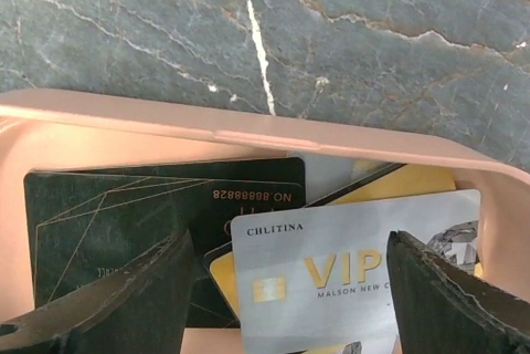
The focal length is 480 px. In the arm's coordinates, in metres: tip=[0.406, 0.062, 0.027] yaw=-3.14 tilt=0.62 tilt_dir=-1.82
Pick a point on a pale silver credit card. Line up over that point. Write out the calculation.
Pale silver credit card: at (308, 252)
Spot straight below the gripper: (286, 233)
Offset right in the picture ≈ 0.008 m
Offset up in the picture ≈ -0.007 m
Picture right, in the arm's axes = (cos(yaw), sin(yaw)) = (cos(-3.14), sin(-3.14)) = (-1.000, -0.002)
Picture up, in the arm's axes = (-sin(yaw), cos(yaw)) = (0.002, -1.000)
Move = offset right × picture right + offset up × picture up = 0.008 × (-1.000, -0.002) + (-0.007) × (0.002, -1.000) = (-0.008, 0.007) m
New position = tip + move = (0.406, 0.062) + (-0.008, 0.007) = (0.398, 0.069) m
Length of the move = √((-0.008)² + 0.007²) = 0.011 m
Lined up before moving (within 0.02 m)? 0.011 < 0.02, so yes
